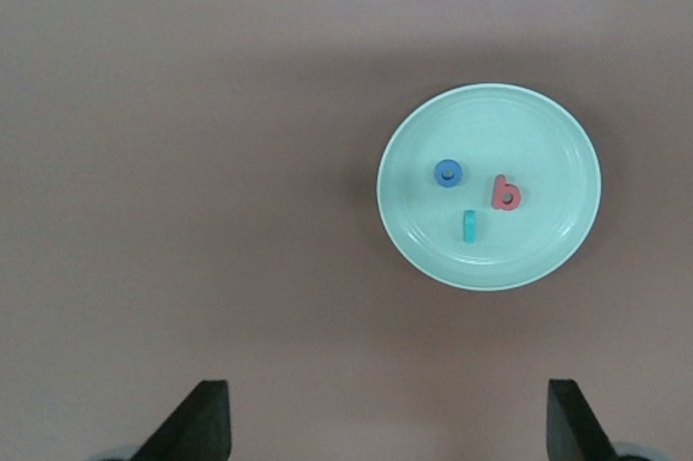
Is the plate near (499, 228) to the gripper's left or to its right? Answer in a sentence. Answer: In the photo, the plate is found to the right of the gripper.
how much further does the gripper need to advance to be level with the plate
Use mm. Roughly is fine. Answer in a sentence. Answer: The forward offset of the plate from the gripper's fingertips along the approach axis is 352 mm.
